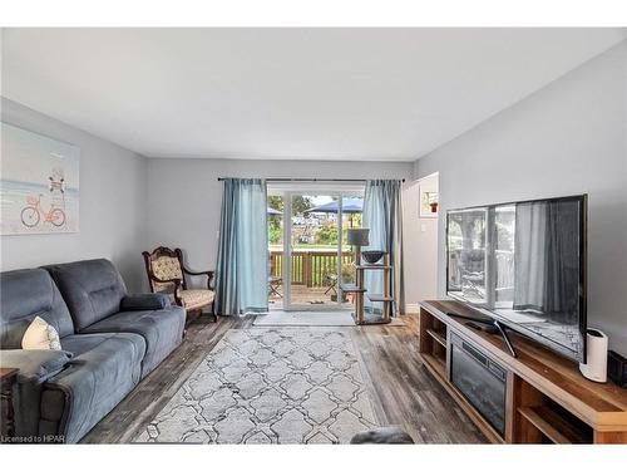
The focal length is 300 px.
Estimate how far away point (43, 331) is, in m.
2.02
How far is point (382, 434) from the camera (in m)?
0.99
